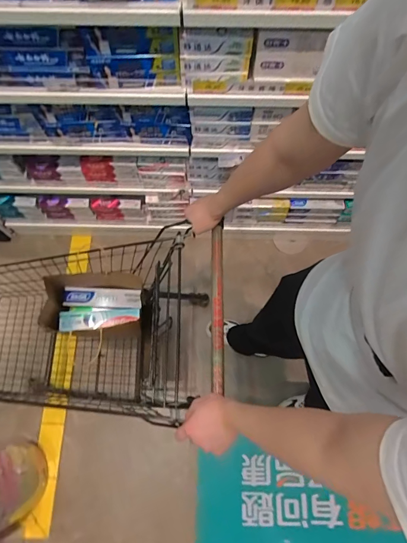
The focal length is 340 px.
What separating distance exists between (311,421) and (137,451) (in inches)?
48.93

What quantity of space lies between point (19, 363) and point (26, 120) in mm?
781

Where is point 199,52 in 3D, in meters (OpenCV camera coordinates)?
(-0.011, -0.554, 0.868)

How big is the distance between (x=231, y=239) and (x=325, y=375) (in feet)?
3.957

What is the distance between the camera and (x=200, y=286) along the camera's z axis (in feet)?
5.793

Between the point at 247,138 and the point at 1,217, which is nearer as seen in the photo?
the point at 247,138

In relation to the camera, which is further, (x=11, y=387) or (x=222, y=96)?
(x=11, y=387)

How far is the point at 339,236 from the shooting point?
1.705 metres

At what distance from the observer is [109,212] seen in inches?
61.08

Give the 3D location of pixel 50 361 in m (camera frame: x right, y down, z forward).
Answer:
(-0.526, 0.308, 1.175)

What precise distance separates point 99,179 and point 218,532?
1676 millimetres

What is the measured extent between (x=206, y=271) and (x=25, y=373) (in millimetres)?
935

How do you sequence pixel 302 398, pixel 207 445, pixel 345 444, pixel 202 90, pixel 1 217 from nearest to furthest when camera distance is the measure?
pixel 345 444 → pixel 207 445 → pixel 202 90 → pixel 302 398 → pixel 1 217

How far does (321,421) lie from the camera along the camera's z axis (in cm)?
40.9

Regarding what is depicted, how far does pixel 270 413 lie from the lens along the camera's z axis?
19.43 inches

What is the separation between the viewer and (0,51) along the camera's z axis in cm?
88.4

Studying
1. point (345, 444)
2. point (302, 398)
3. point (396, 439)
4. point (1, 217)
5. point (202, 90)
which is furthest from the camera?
point (1, 217)

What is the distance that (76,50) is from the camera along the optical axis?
34.08 inches

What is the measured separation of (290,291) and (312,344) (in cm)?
56.5

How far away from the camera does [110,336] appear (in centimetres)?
116.0

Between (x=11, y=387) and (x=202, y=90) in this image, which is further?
(x=11, y=387)

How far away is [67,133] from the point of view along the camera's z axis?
116.2 centimetres

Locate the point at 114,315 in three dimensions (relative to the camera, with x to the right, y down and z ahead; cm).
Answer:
(-26.0, 13.0, 100.5)
